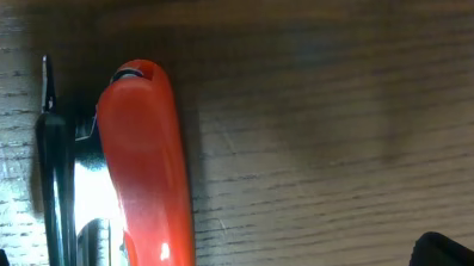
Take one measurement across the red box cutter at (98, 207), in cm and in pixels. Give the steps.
True span ~ 3.4 cm
Edge pixels: (44, 213), (189, 198)
Span in pixels = sqrt((189 - 44)**2 + (213 - 198)**2) = 146 px
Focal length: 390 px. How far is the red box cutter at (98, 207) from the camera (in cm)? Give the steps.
Depth = focal length * true span / span in pixels = 390 * 3.4 / 146 = 9.1 cm
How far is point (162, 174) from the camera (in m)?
0.086
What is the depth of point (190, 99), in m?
0.103
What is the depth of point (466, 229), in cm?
12.4
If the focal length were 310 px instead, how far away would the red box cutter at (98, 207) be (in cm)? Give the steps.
Depth = focal length * true span / span in pixels = 310 * 3.4 / 146 = 7.2 cm
